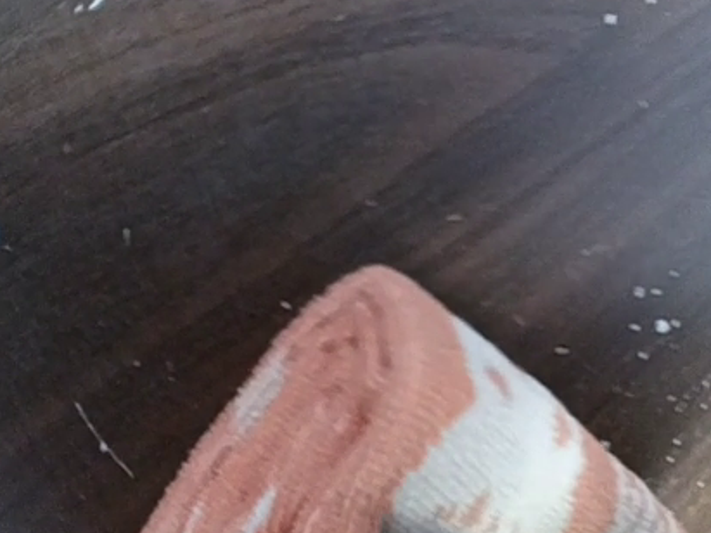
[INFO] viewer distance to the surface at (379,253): 12.2 cm
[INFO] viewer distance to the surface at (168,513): 10.3 cm
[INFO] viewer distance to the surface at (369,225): 12.1 cm
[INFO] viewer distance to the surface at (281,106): 11.3 cm
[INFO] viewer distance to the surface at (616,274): 14.6 cm
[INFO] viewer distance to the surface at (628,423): 15.2 cm
